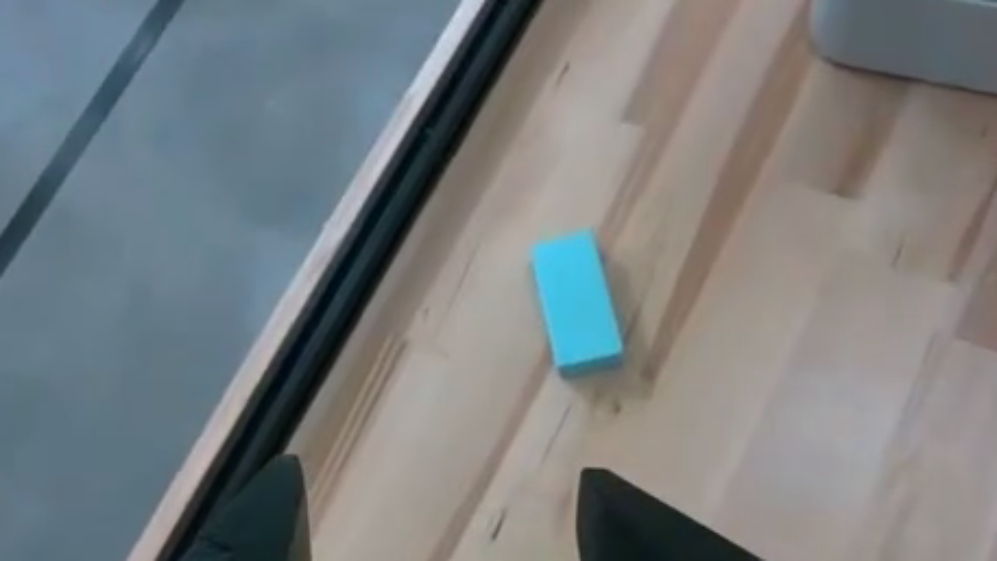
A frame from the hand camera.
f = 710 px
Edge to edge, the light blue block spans 0.031 m.
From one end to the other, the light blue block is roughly 0.063 m.
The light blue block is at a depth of 0.307 m.
